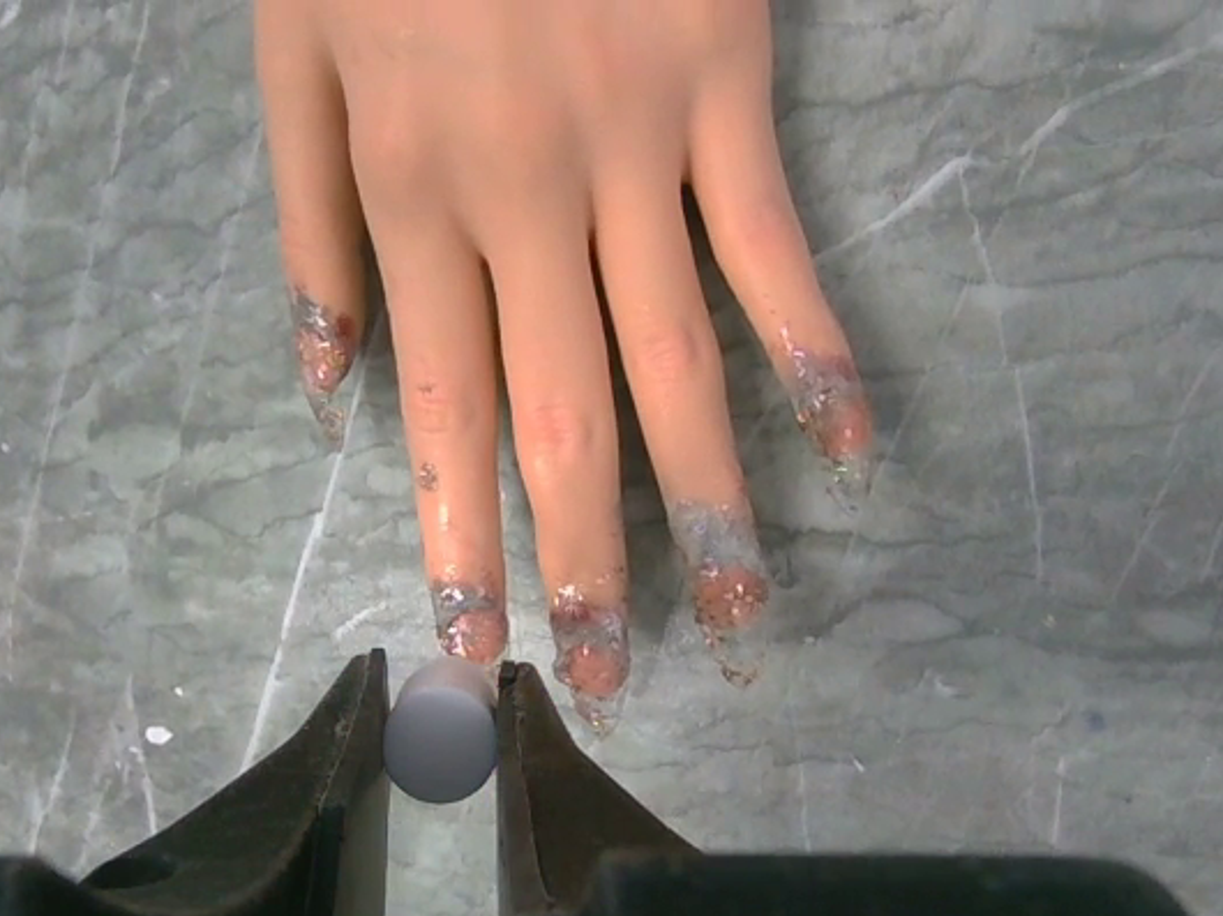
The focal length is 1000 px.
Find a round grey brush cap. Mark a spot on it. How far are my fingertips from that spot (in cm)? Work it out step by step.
Where the fingertips would meet: pixel (445, 675), depth ≈ 14.9 cm
Round grey brush cap: pixel (441, 744), depth ≈ 13.0 cm
Forward = object depth − fingertip depth = 13.0 − 14.9 = -1.9 cm
Right of the fingertips ≈ 0.0 cm
Down from the fingertips ≈ 0.7 cm
Distance = √(forward² + right² + down²) = √((-1.9)² + 0.0² + 0.7²) = 2.0 cm
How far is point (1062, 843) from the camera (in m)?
0.175
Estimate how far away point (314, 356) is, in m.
0.188
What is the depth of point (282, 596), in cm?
22.9
